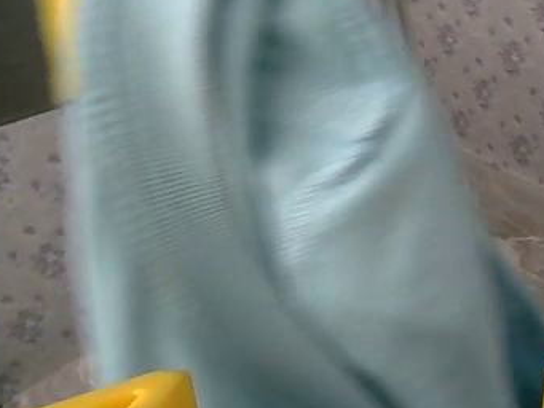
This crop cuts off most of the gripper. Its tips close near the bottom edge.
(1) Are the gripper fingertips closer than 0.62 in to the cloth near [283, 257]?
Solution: No
